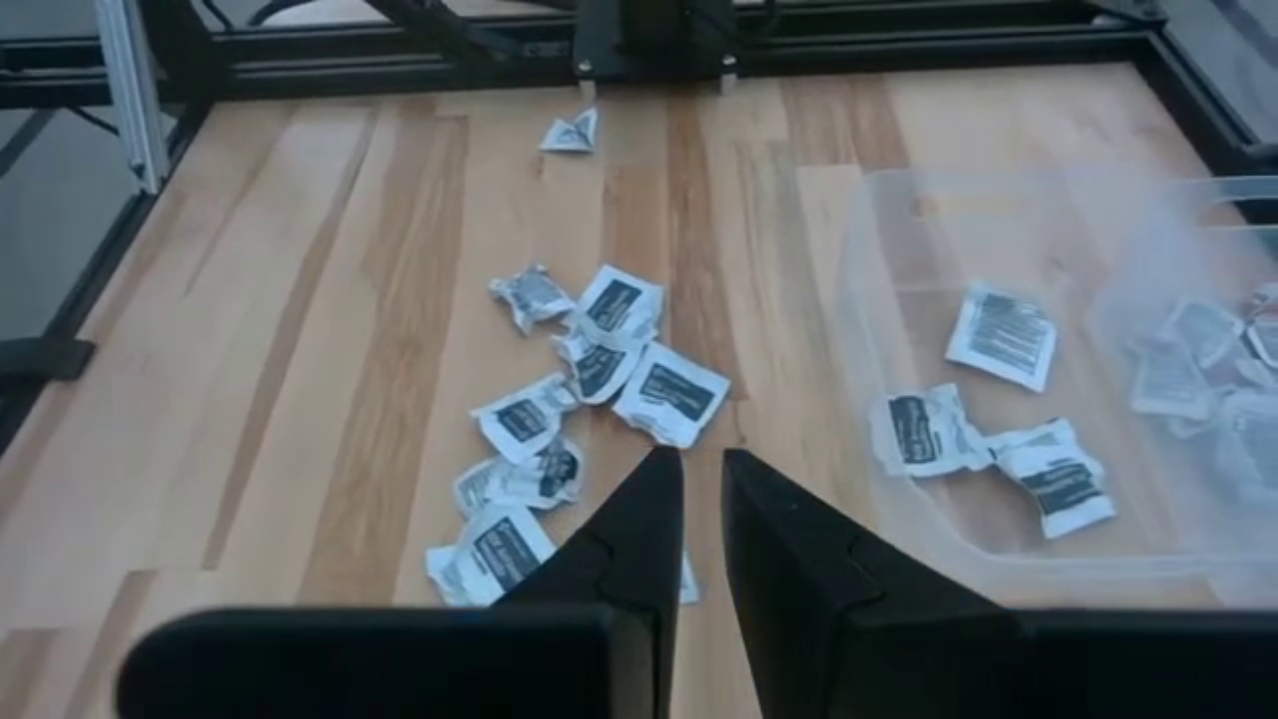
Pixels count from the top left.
With respect to the small packet @ [522, 420], is the white printed paper packet @ [929, 442] on the right or the left as seen in the photo? Return JSON.
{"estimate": "right"}

Is the small packet @ [522, 420] too wide relative to a 0.086 meters gripper opening? Return JSON.
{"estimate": false}

For grasp planning: is the width of the white printed paper packet @ [929, 442] more than 0.023 meters? Return JSON.
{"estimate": true}

